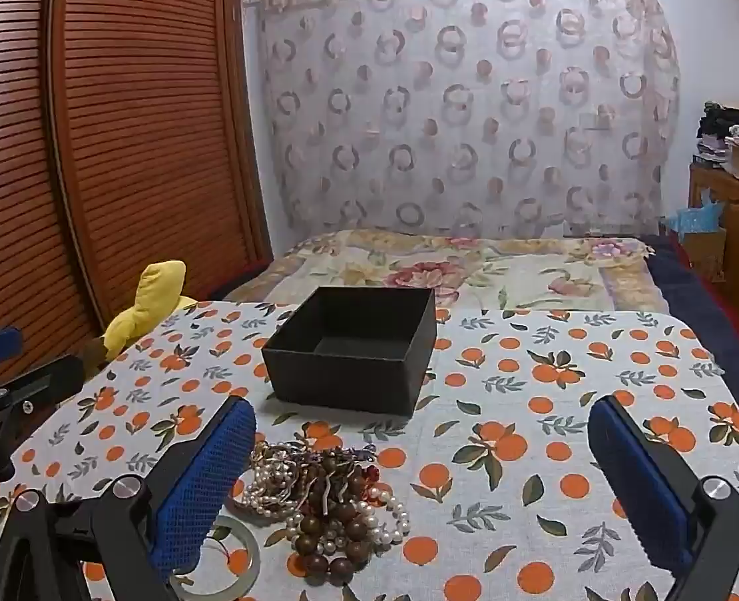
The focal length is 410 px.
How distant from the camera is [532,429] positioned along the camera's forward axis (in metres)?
0.287

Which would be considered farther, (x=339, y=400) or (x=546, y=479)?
(x=339, y=400)

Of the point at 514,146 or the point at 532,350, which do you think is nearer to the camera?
the point at 532,350

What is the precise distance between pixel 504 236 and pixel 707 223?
1112 mm

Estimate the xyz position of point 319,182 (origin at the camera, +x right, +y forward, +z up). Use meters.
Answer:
(-0.307, 2.352, 0.693)

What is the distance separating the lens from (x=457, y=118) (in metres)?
1.972

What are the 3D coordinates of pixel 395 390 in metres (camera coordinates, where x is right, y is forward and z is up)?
(0.020, 0.317, -0.070)

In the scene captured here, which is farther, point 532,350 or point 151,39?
point 151,39

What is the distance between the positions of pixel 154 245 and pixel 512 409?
1.057 meters

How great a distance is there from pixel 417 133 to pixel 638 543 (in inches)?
85.14

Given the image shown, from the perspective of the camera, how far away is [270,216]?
7.982 ft

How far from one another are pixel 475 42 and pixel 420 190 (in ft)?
2.877

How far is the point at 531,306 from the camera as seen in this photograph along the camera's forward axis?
102.9cm

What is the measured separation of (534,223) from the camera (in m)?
2.087

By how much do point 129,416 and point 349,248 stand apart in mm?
1207

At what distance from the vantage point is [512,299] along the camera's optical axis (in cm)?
108.0

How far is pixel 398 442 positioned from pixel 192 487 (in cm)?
24.1

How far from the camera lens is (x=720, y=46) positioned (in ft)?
4.130

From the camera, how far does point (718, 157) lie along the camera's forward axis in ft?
4.591

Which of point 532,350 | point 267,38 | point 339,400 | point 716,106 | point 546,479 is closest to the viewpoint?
point 546,479

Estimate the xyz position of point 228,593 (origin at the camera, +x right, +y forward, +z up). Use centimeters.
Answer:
(-9.3, 19.5, -17.9)

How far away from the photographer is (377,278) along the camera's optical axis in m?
1.336

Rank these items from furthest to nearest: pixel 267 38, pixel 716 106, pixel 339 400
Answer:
pixel 267 38, pixel 716 106, pixel 339 400
